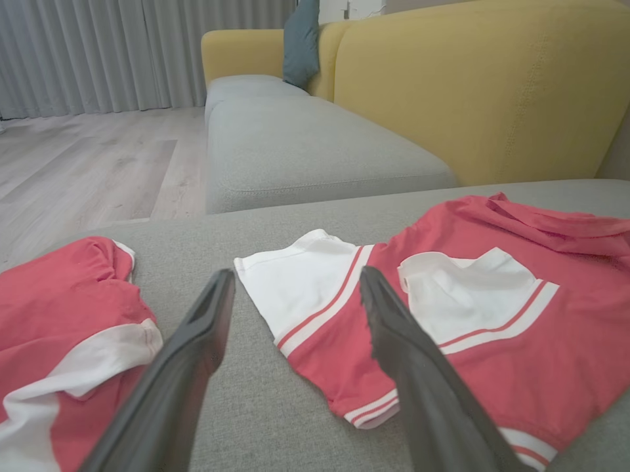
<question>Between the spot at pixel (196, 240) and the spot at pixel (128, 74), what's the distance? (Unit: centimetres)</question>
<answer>About 361.4 centimetres.</answer>
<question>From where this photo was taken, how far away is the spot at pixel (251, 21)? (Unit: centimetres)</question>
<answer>Roughly 322.5 centimetres.</answer>
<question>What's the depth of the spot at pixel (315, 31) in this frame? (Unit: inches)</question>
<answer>I'd estimate 66.8 inches.</answer>
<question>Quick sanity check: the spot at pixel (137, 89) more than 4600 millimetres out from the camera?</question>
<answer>No</answer>
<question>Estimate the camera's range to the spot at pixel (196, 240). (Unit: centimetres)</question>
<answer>The spot at pixel (196, 240) sits about 38.3 centimetres away.</answer>
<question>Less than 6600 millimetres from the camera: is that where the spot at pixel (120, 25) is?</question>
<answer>Yes</answer>
